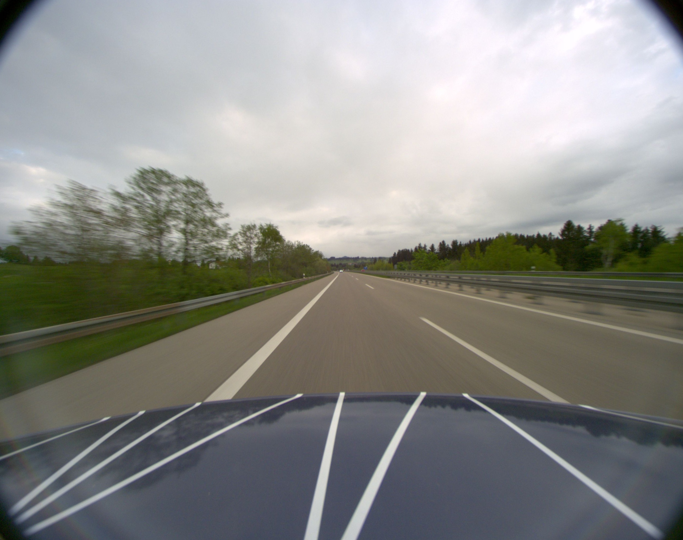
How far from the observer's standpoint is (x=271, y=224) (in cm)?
4186

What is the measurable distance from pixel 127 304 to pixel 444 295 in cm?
1650

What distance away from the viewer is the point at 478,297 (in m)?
11.7

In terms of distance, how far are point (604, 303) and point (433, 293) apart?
25.7 feet

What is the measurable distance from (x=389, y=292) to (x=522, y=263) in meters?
38.6

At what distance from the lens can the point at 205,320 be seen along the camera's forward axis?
8.56m

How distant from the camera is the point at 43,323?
329 inches

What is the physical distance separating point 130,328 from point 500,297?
14163 mm

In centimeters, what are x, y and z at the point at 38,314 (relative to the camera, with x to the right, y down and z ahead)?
(-1151, 158, 907)

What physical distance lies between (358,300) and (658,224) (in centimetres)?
10969

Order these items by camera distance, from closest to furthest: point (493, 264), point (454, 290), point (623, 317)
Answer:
point (623, 317) → point (454, 290) → point (493, 264)

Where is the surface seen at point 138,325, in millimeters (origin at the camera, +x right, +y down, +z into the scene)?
(-4923, 1266, 5793)

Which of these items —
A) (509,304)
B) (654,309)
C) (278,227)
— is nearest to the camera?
(654,309)

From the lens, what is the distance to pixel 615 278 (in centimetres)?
1998

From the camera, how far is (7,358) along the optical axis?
356 cm

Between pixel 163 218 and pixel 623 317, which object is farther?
pixel 163 218

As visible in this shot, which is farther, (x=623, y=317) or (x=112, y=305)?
(x=112, y=305)

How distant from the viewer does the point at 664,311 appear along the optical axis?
5.24 meters

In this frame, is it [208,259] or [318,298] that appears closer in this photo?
[318,298]

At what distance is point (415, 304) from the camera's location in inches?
414

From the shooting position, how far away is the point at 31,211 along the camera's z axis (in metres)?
13.6

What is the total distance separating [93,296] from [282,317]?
8.15 m

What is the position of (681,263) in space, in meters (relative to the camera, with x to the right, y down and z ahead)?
(27.67, -0.73, 19.61)
